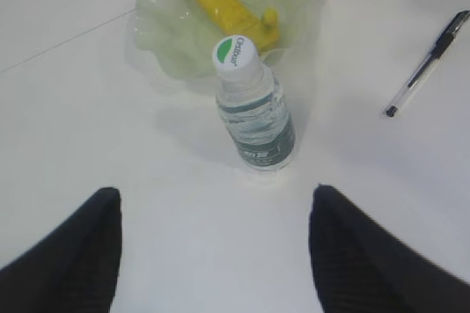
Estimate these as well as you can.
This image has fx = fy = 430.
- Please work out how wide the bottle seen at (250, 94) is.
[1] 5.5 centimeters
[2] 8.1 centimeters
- [1]
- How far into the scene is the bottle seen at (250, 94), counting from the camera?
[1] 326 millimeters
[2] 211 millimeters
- [1]
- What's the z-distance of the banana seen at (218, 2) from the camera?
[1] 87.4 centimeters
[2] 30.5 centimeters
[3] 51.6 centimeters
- [3]
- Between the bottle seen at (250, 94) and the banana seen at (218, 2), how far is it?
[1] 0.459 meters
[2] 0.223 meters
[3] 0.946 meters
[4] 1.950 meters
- [2]
